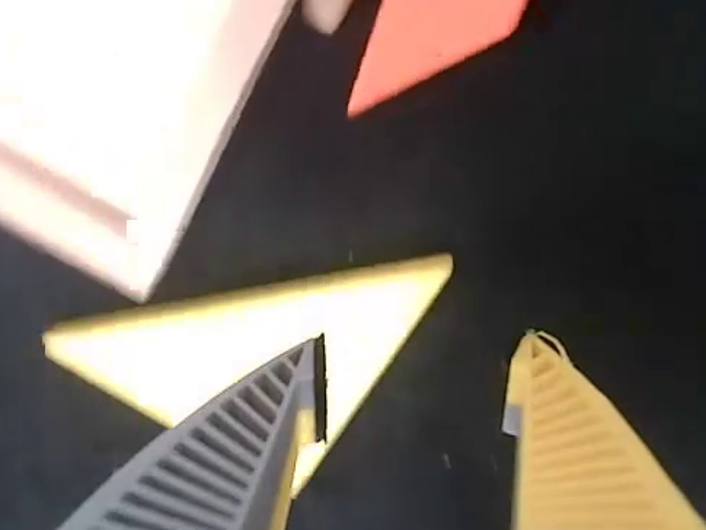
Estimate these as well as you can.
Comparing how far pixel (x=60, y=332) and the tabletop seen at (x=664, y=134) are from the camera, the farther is pixel (x=60, y=332).
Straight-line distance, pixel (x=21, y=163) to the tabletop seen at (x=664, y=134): 13.8 cm.
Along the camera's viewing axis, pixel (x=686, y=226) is 14.0 cm out.
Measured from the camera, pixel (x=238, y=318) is 15.7 cm away.
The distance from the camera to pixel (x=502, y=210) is 14.3 cm.
